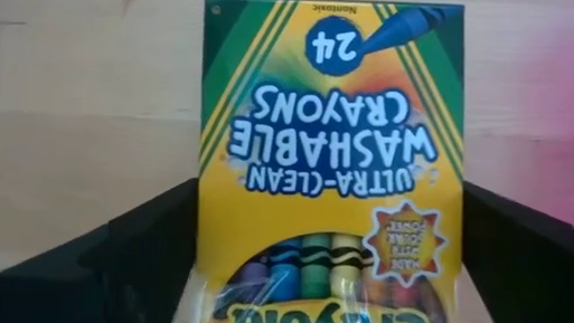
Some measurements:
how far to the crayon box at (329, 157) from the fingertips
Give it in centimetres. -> Right now, the crayon box at (329, 157) is 1.9cm from the gripper tips.
